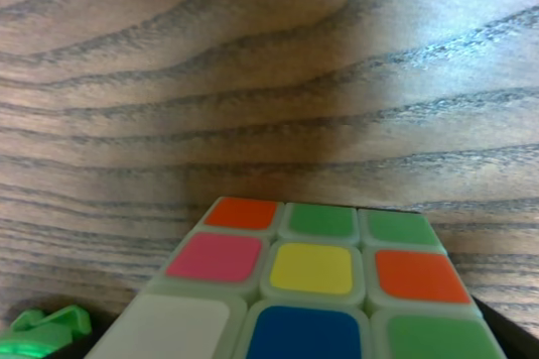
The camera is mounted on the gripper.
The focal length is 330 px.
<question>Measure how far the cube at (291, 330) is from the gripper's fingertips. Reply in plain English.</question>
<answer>I estimate 1.8 in.</answer>
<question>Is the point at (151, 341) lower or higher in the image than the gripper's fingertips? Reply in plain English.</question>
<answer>The point at (151, 341) is lower in the image.</answer>
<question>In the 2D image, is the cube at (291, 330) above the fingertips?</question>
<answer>No.</answer>
